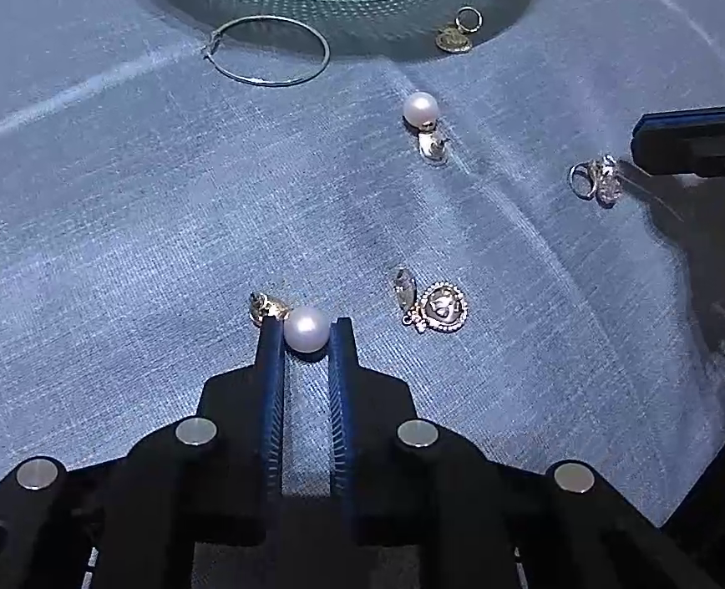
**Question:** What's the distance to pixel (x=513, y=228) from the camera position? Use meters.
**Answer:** 0.150 m.

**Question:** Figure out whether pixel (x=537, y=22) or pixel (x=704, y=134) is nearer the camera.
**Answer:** Pixel (x=704, y=134).

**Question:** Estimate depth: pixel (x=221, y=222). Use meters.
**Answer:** 0.133 m.

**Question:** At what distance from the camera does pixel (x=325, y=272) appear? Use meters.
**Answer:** 0.134 m.

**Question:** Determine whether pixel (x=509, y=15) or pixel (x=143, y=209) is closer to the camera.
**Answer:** Pixel (x=143, y=209).

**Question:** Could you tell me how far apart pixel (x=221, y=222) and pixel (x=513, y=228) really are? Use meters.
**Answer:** 0.085 m.

